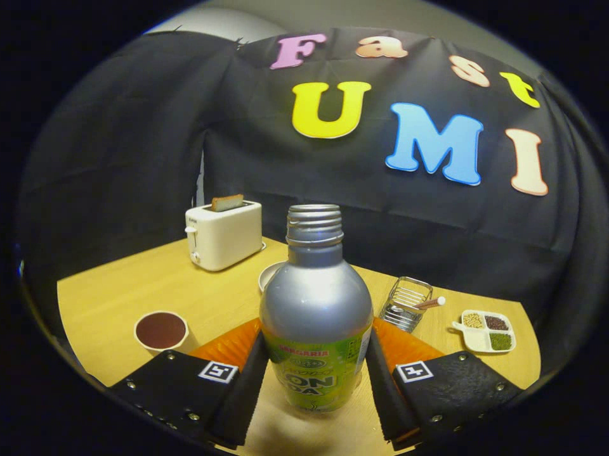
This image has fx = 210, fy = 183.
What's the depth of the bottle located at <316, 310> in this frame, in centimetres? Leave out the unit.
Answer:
8.6
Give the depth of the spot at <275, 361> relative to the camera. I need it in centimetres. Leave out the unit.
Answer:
10.1
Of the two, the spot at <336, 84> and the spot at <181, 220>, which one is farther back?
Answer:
spot at <181, 220>
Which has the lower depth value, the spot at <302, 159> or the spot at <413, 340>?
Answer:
spot at <413, 340>
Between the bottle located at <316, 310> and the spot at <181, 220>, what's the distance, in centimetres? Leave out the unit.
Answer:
111.0
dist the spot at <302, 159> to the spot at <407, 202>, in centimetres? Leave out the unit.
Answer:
40.8
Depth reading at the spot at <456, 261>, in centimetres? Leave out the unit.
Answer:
53.9
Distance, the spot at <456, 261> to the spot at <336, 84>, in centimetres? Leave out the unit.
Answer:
85.0
